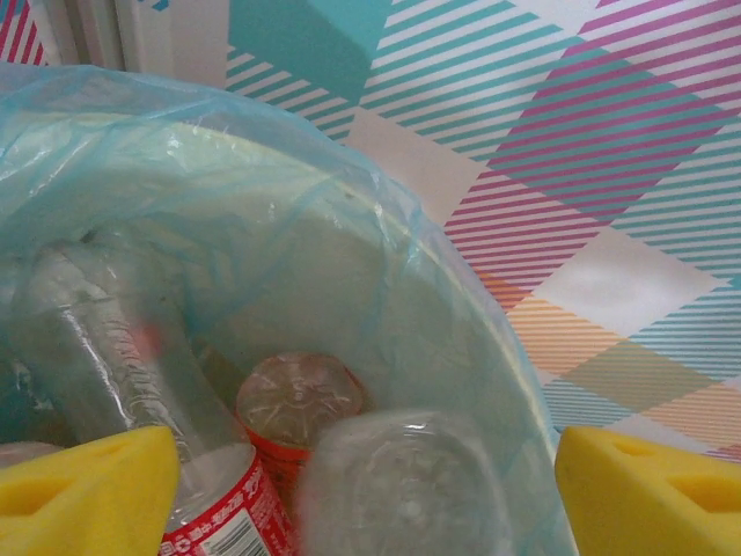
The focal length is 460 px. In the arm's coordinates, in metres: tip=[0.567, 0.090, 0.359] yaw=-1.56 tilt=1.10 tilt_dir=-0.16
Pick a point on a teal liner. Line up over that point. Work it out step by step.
Teal liner: pixel (174, 151)
Spot straight below the gripper: (277, 526)
Offset right in the picture ≈ -0.064 m
Offset up in the picture ≈ 0.115 m
Picture right, in the arm's axes = (cos(yaw), sin(yaw)) = (cos(-1.56), sin(-1.56)) = (0.011, -1.000)
Picture up, in the arm's axes = (-sin(yaw), cos(yaw)) = (1.000, 0.011)
Move = offset right * picture right + offset up * picture up = -0.064 * (0.011, -1.000) + 0.115 * (1.000, 0.011) = (0.114, 0.065) m
New position = tip + move = (0.567, 0.090) + (0.114, 0.065) = (0.681, 0.155) m
Length of the move = sqrt(0.114^2 + 0.065^2) = 0.131 m
Lined up to begin with (within 0.02 m)? 0.131 >= 0.02, so no
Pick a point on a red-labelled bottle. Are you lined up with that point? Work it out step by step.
Red-labelled bottle: pixel (220, 516)
Spot straight below the gripper: (277, 526)
Offset right in the picture ≈ -0.024 m
Offset up in the picture ≈ 0.001 m
Picture right, in the arm's axes = (cos(yaw), sin(yaw)) = (cos(-1.56), sin(-1.56)) = (0.011, -1.000)
Picture up, in the arm's axes = (-sin(yaw), cos(yaw)) = (1.000, 0.011)
Move = offset right * picture right + offset up * picture up = -0.024 * (0.011, -1.000) + 0.001 * (1.000, 0.011) = (0.001, 0.024) m
New position = tip + move = (0.567, 0.090) + (0.001, 0.024) = (0.568, 0.114) m
Length of the move = sqrt(0.001^2 + 0.024^2) = 0.024 m
Lined up (within 0.02 m)? 0.024 >= 0.02, so no
